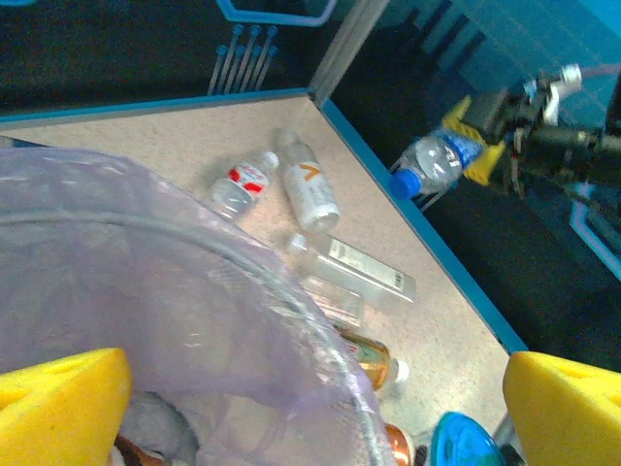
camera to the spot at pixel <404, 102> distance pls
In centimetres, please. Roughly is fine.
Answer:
About 75 cm.
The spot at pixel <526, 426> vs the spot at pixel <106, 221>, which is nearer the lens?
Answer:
The spot at pixel <526, 426>.
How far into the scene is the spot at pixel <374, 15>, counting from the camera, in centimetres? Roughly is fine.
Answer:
About 72 cm.
